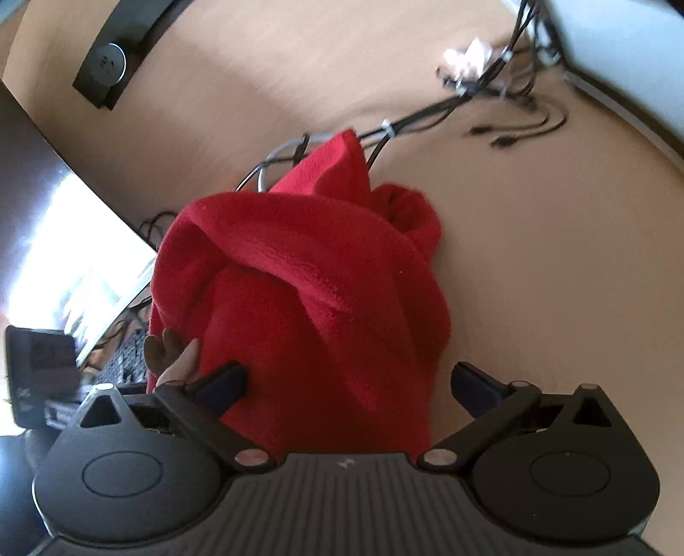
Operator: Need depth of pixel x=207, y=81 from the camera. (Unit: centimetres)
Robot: ~30.6cm
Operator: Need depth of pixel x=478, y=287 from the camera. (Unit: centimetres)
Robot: ~19.0cm
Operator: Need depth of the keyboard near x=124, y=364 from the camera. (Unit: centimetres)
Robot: ~44.0cm
